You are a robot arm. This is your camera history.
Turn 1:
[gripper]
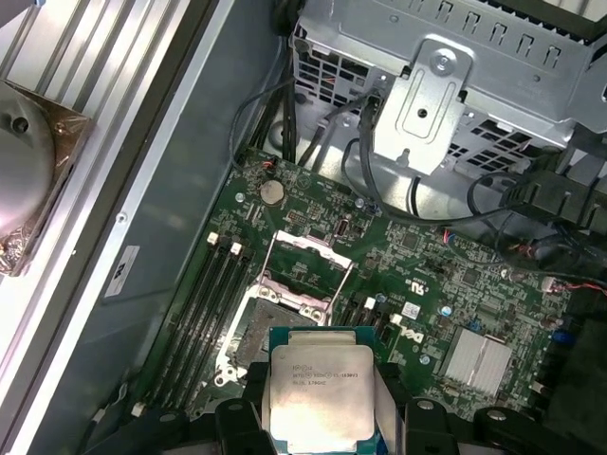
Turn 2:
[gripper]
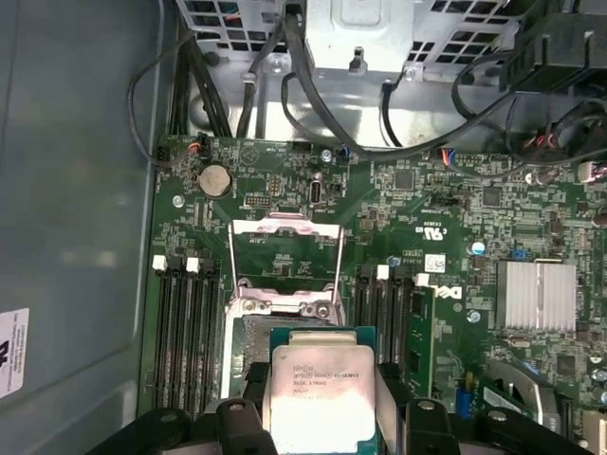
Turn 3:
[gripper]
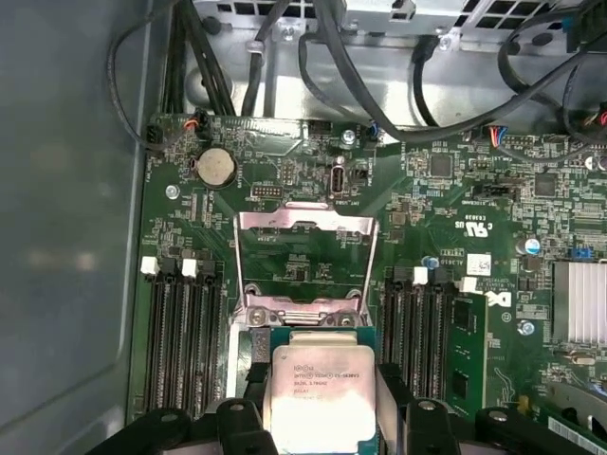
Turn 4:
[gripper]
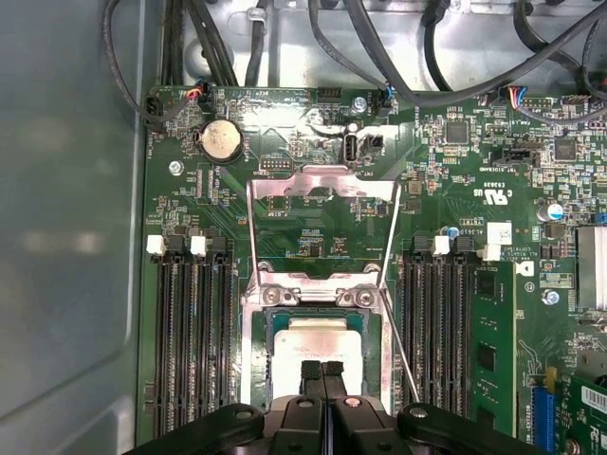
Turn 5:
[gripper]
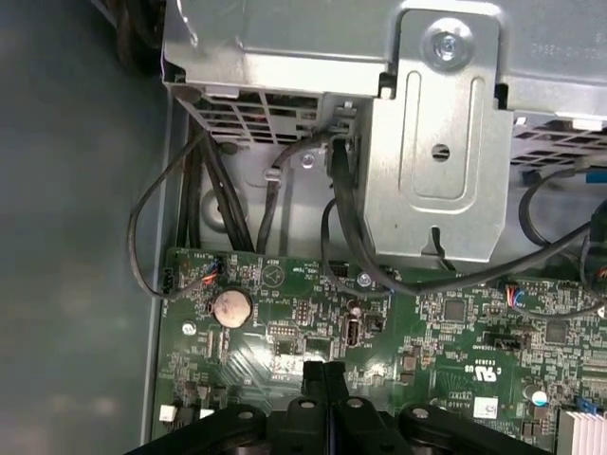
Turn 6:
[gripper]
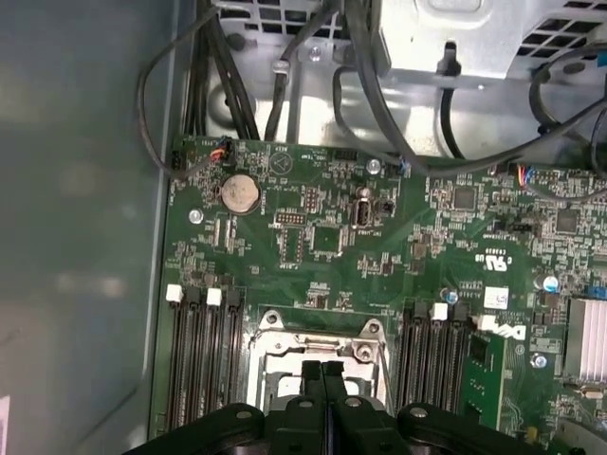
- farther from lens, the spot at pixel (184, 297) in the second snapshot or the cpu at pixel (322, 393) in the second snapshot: the spot at pixel (184, 297) in the second snapshot
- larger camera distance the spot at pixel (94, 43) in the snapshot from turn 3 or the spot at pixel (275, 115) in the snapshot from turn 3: the spot at pixel (275, 115) in the snapshot from turn 3
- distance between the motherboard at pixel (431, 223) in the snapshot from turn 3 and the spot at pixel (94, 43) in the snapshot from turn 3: 18.0 centimetres
